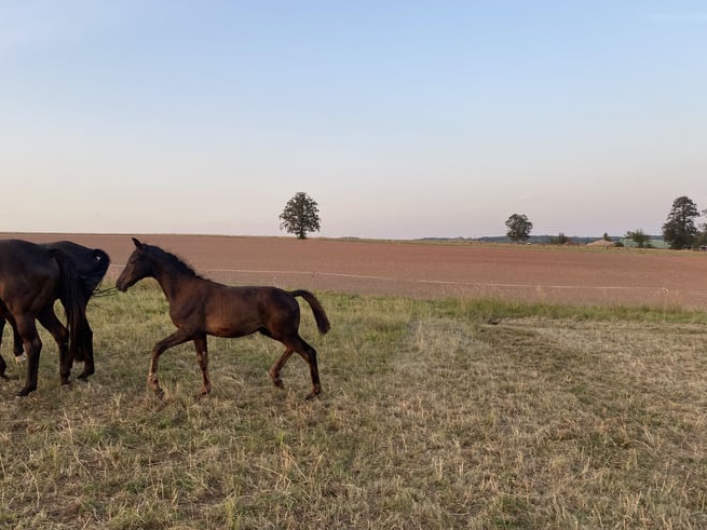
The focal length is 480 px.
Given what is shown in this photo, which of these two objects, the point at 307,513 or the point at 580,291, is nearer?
the point at 307,513

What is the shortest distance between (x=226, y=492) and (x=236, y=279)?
55.9ft

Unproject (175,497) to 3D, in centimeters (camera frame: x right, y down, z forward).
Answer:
(-129, 168, 346)

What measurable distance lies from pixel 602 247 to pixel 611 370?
55630 mm

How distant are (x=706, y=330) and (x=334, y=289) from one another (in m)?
11.5

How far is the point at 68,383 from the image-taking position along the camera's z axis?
594cm

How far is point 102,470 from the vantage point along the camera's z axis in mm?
3889

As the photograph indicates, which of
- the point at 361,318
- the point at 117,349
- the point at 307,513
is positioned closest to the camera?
the point at 307,513

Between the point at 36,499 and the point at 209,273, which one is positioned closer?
the point at 36,499

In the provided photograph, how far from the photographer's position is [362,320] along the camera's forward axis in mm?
10696

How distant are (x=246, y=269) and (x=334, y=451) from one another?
21512 mm

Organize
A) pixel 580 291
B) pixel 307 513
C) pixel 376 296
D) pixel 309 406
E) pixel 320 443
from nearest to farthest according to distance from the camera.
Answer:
pixel 307 513, pixel 320 443, pixel 309 406, pixel 376 296, pixel 580 291

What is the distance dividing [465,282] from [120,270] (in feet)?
49.5

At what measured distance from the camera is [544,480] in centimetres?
381

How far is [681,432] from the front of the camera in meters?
4.85

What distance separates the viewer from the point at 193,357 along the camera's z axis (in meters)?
7.39

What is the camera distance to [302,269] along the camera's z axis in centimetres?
2622

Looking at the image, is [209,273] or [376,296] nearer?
[376,296]

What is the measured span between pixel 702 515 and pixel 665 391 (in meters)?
3.32

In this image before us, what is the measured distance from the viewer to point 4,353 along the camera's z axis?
7625mm

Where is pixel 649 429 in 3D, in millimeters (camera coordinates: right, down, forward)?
(3075, 1710, 4916)

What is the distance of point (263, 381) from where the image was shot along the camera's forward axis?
6377 millimetres

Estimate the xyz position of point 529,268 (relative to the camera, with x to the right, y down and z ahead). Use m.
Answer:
(10.75, 0.22, 29.10)
